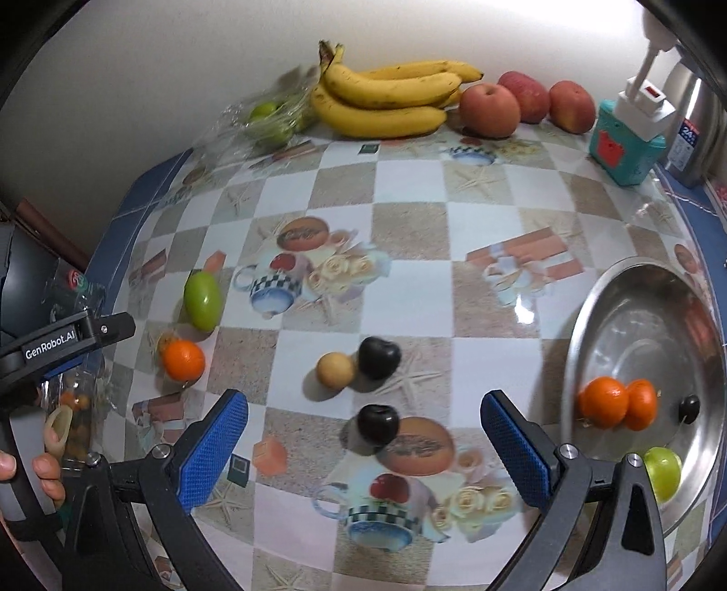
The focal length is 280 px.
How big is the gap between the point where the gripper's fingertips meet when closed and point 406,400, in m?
0.06

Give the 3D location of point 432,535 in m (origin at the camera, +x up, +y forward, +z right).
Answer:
(-0.145, 0.134, 0.045)

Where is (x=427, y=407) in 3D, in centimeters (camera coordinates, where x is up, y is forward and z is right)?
(-6.1, 16.9, 4.2)

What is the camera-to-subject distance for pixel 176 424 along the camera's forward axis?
0.655ft

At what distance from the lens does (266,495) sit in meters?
0.16

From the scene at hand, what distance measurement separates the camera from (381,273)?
0.696ft

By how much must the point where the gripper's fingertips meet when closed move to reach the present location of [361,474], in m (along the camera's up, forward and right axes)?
(-0.069, 0.031, -0.001)

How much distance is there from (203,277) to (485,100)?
1.091 ft

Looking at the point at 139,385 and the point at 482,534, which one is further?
the point at 139,385

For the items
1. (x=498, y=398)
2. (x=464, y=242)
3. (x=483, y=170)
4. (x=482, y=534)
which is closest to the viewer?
(x=498, y=398)

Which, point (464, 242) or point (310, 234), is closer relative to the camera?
point (464, 242)

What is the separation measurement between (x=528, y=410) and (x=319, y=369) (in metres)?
0.14

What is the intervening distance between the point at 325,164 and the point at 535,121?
11.10 inches

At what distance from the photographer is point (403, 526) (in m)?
0.14

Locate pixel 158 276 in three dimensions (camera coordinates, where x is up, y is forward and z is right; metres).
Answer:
(0.045, 0.279, -0.255)

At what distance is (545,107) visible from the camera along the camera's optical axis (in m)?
0.22

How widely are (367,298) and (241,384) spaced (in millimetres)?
122

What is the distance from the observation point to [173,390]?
0.21 m

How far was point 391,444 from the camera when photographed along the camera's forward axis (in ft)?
0.54

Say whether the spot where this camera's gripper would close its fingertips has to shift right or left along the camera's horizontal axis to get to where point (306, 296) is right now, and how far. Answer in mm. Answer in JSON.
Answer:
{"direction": "left", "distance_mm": 45}

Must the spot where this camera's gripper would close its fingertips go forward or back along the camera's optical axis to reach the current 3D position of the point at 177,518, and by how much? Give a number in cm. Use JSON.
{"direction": "back", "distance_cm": 9.0}

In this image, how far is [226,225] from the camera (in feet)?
0.91

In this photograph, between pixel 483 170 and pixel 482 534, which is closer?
pixel 482 534

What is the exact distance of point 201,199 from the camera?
1.018ft

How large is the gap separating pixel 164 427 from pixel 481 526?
0.912 ft

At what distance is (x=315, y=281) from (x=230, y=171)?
0.25 m

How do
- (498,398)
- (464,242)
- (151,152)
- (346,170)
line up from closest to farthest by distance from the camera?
1. (498,398)
2. (464,242)
3. (346,170)
4. (151,152)
